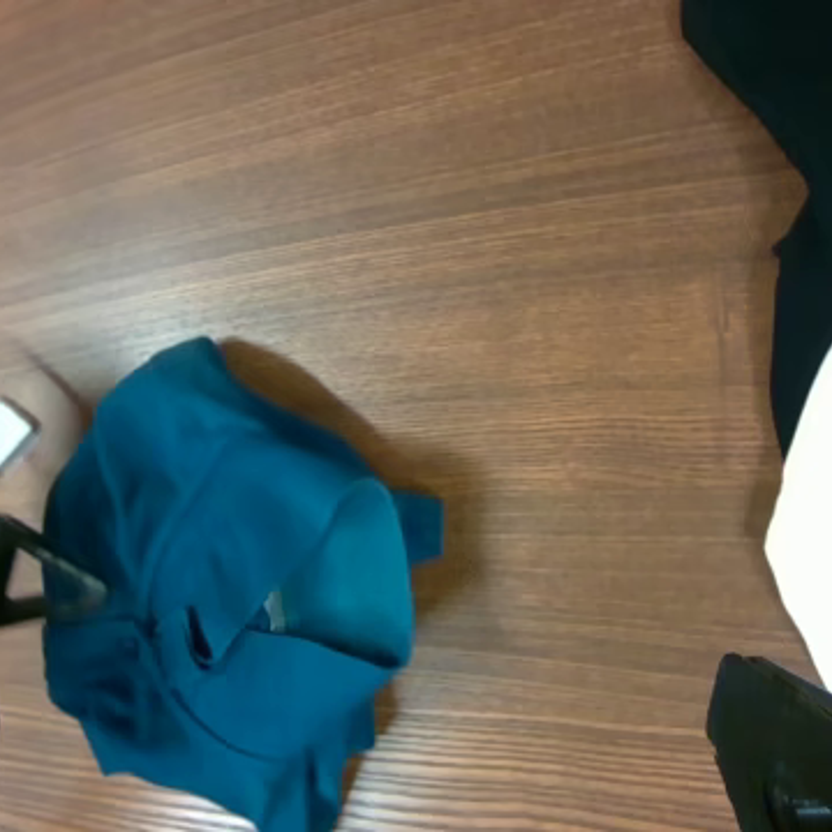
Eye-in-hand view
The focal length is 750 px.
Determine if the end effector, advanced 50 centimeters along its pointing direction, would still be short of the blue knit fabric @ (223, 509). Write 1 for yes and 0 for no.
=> 0
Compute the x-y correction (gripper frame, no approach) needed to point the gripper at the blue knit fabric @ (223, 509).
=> left: 7.8 centimeters / down: 13.8 centimeters
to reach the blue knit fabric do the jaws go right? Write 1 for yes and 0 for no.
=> 0
